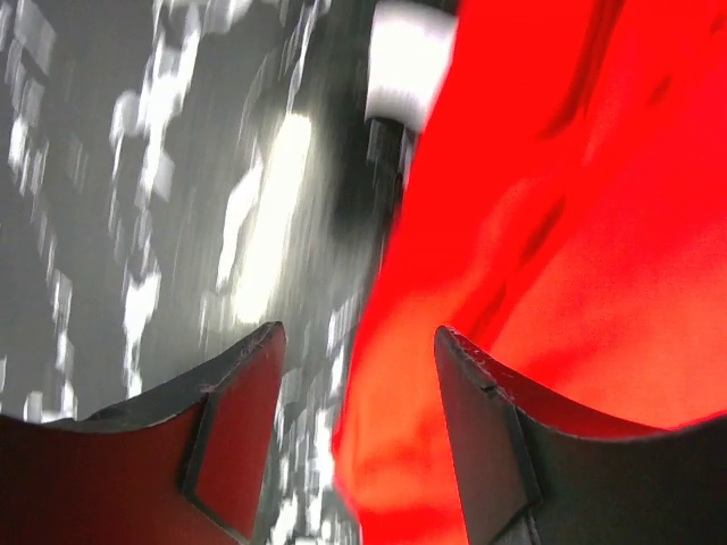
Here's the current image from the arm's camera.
point <667, 303> camera depth: 7.6 inches
point <434, 451> z-depth: 9.6 inches
point <475, 293> ↔ point <434, 279> distance: 0.8 inches
point <557, 290> z distance from camera: 7.5 inches
